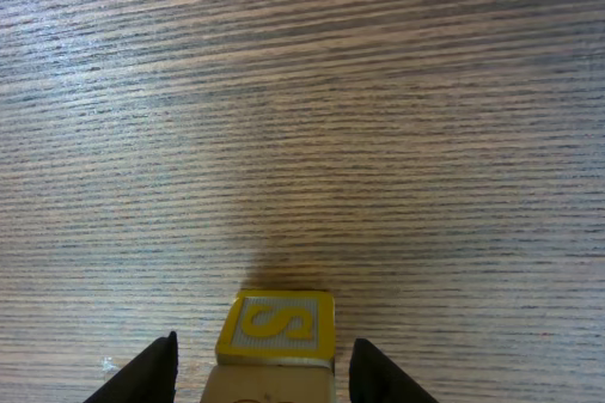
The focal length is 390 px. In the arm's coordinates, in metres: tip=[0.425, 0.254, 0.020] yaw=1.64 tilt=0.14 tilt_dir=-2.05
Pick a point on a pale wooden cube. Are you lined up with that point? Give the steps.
Pale wooden cube: at (260, 398)
Where the gripper would land: (262, 356)
Offset right in the image ≈ 0.001 m
Offset up in the image ≈ -0.001 m
Image right, in the arm's axes = (cos(yaw), sin(yaw)) = (cos(1.64), sin(1.64)) = (-0.069, 0.998)
Image up, in the arm's axes = (-sin(yaw), cos(yaw)) = (-0.998, -0.069)
Move = offset right · image right + offset up · image up = 0.001 · (-0.069, 0.998) + (-0.001) · (-0.998, -0.069) = (0.001, 0.001) m
New position = tip + move = (0.425, 0.254) + (0.001, 0.001) = (0.426, 0.255) m
Distance to move = √(0.001² + 0.001²) = 0.001 m
Lined up (within 0.02 m)? 0.001 < 0.02, so yes
